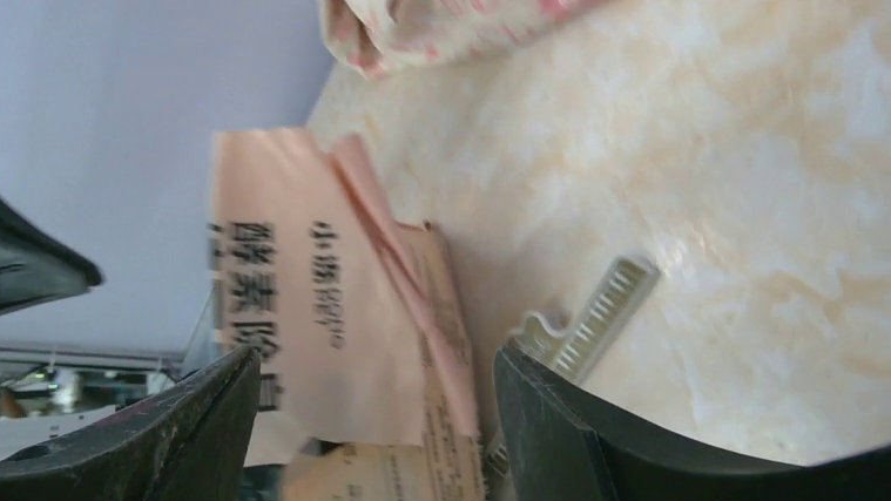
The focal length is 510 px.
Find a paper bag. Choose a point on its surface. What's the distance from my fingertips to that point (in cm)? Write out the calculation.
Where the fingertips would meet: at (380, 355), depth: about 14.9 cm
Paper bag: at (318, 292), depth: about 26.9 cm
Forward = object depth - fingertip depth = 26.9 - 14.9 = 12.0 cm
Right of the fingertips: about -3.6 cm
Down from the fingertips: about -1.6 cm
Total distance = sqrt(forward^2 + right^2 + down^2) = sqrt(12.0^2 + (-3.6)^2 + (-1.6)^2) = 12.6 cm
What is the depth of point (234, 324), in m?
0.253
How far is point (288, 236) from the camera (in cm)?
26.9
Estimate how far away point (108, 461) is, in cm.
6.9
